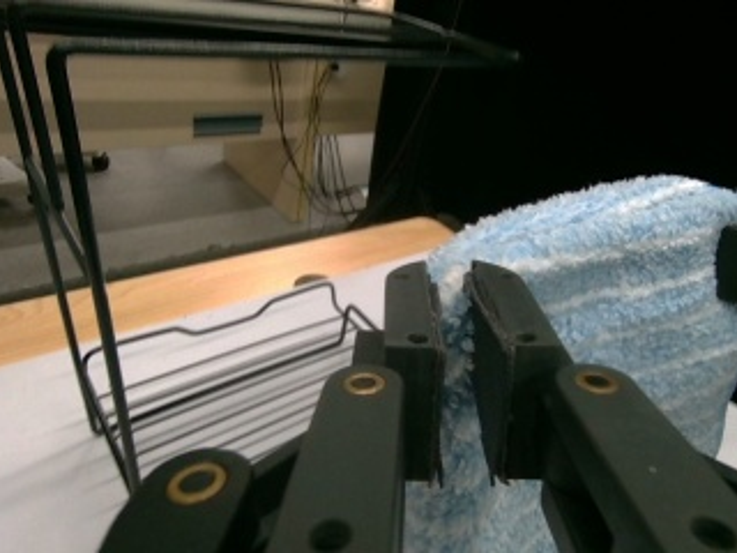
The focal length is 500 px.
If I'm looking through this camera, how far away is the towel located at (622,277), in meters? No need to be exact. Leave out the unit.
0.13
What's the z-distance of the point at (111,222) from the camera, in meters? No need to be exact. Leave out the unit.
1.63
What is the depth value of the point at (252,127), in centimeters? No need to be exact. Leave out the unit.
154
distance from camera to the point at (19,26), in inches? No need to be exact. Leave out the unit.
6
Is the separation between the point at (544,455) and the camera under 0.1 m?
yes
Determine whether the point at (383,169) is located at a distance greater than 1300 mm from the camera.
yes
